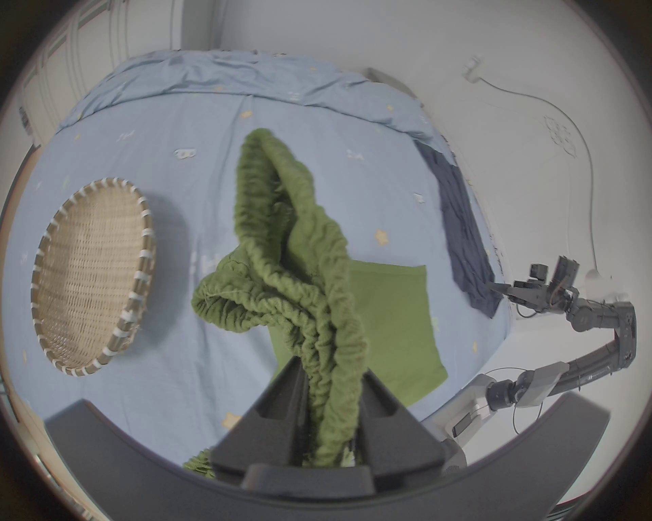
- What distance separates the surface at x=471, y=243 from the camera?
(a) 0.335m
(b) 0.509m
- b
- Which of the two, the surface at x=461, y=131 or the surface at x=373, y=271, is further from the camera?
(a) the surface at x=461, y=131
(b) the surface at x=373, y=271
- a
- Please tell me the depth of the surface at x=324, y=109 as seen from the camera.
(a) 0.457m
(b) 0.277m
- a
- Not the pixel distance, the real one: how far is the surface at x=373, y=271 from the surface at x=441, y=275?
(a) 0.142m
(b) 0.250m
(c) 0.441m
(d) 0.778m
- b
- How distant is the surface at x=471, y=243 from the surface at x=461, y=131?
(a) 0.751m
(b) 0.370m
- a
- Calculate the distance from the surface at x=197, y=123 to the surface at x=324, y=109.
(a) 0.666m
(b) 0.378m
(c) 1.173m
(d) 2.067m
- b
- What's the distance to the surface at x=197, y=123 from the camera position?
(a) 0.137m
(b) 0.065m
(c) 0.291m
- c
